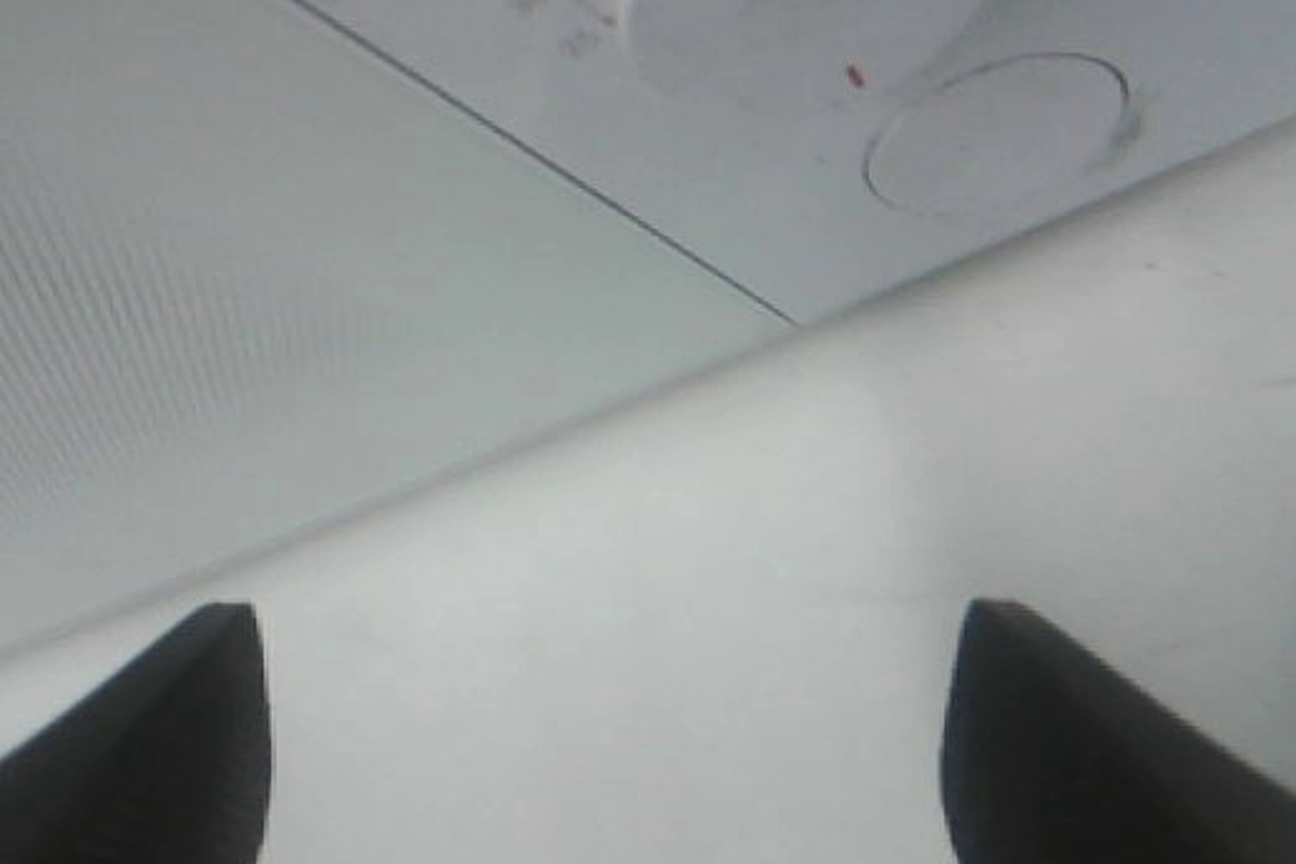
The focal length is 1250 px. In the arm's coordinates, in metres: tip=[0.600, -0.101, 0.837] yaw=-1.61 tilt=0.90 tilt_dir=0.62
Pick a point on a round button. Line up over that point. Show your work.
Round button: at (995, 129)
Spot straight below the gripper: (971, 719)
Gap right in the picture ~ 0.026 m
Gap up in the picture ~ 0.075 m
Picture right, in the arm's axes = (cos(yaw), sin(yaw)) = (cos(-1.61), sin(-1.61)) = (-0.039, -0.999)
Picture up, in the arm's axes = (-sin(yaw), cos(yaw)) = (0.999, -0.039)
Move = gap right * picture right + gap up * picture up = 0.026 * (-0.039, -0.999) + 0.075 * (0.999, -0.039) = (0.074, -0.029) m
New position = tip + move = (0.600, -0.101) + (0.074, -0.029) = (0.674, -0.130) m
Length of the move = sqrt(0.074**2 + (-0.029)**2) = 0.079 m
Already lined up (within 0.02 m)? 0.079 >= 0.02, so no
